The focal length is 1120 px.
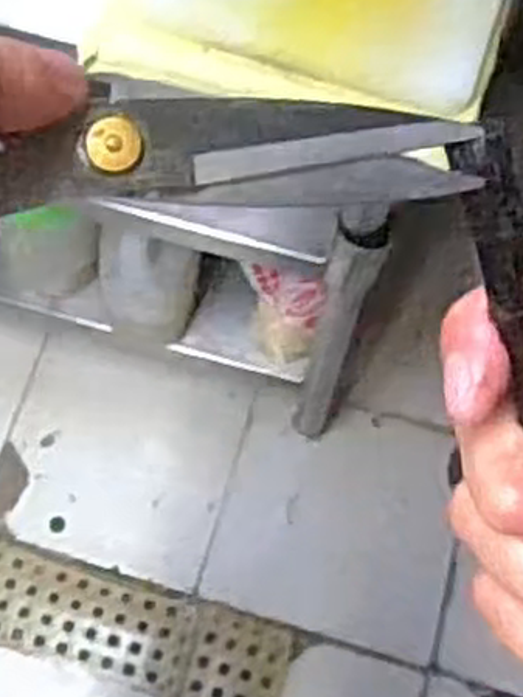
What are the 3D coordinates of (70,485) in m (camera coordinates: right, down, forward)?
(-0.249, 0.176, 1.464)

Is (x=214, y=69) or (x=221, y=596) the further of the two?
(x=221, y=596)

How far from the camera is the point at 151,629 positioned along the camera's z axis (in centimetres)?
141.5

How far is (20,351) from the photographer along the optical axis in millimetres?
1526

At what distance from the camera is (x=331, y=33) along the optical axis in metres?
0.71

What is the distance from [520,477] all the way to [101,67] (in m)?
0.53

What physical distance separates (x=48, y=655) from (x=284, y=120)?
1276 millimetres

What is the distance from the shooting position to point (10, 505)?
56.94 inches

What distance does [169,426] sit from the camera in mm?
1494

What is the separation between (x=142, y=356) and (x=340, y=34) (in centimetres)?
86.7

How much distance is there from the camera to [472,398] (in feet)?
0.80

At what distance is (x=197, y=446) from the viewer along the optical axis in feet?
4.87

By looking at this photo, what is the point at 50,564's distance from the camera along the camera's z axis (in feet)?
4.68

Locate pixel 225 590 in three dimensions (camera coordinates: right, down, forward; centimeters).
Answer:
(-4.5, 30.0, 142.4)

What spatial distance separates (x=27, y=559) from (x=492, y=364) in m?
1.26

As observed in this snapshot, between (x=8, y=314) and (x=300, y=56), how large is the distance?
0.91 meters

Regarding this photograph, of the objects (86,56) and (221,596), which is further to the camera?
(221,596)

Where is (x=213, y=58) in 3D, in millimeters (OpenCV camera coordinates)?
(-31, -188, 712)

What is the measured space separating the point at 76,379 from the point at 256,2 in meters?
0.87

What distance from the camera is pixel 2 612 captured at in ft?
4.58
